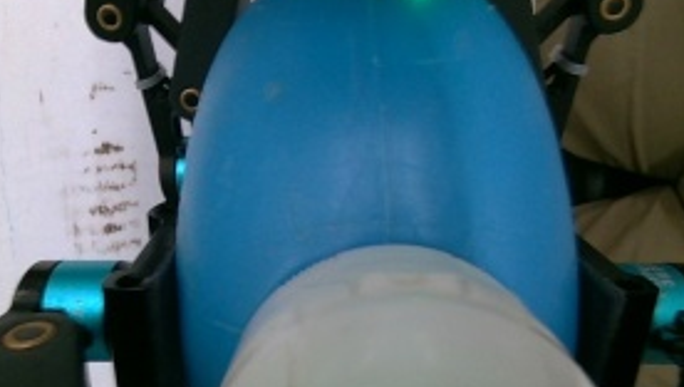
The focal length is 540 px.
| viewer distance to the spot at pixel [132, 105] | 29.8 cm |
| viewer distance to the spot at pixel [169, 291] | 8.3 cm |
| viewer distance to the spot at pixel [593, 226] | 48.1 cm |
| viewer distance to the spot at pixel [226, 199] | 7.8 cm |
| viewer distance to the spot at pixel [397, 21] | 7.9 cm |
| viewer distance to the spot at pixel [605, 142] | 47.1 cm |
